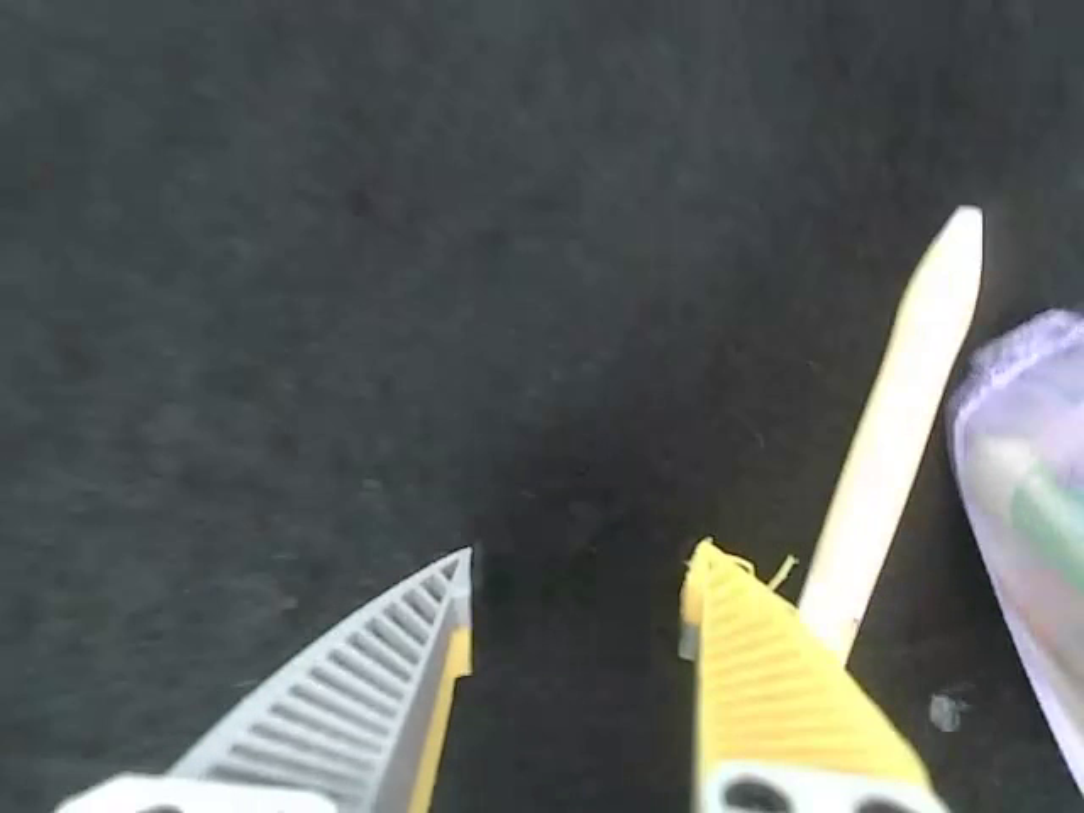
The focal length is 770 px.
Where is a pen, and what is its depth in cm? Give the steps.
Pixel: (890, 441)
Opposite edges: (863, 417), (927, 440)
Size in the image = √((927 − 863)² + (440 − 417)²) = 68 px
Real size ≈ 1.3 cm
Depth = focal length × real size / size in the image = 770 × 1.3 / 68 = 14.7 cm
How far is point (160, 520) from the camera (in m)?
0.139
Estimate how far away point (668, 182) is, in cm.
13.9
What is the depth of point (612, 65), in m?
0.133
